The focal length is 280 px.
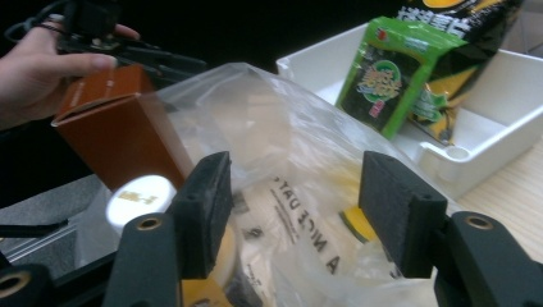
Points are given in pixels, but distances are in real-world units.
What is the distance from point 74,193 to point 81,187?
1.69 inches

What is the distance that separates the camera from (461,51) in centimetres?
28.3

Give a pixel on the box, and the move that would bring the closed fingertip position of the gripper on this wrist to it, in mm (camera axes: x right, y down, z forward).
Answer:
(114, 128), offset (-100, -21, 49)

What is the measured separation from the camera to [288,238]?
0.282 metres

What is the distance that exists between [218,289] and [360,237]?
0.170 meters

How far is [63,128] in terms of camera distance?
0.499ft

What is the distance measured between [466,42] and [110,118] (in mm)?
323

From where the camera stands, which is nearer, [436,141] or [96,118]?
[96,118]

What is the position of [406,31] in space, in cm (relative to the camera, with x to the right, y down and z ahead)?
(15.2, -13.7, 30.9)

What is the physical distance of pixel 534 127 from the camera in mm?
258

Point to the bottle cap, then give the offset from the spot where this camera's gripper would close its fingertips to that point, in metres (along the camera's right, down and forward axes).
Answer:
(140,198), offset (-0.066, 0.013, 0.009)

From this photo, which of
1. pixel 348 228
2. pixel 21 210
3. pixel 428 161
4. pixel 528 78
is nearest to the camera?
pixel 428 161

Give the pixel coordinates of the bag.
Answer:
(287, 128)

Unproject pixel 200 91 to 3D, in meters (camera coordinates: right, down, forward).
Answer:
(-0.064, -0.057, 0.254)

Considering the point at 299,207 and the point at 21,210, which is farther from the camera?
the point at 21,210

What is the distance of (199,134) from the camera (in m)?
0.266

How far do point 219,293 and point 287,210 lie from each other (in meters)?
0.178

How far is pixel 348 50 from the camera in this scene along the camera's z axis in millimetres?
466

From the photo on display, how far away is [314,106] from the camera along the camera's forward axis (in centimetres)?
19.3

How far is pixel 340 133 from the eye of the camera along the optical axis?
0.584ft
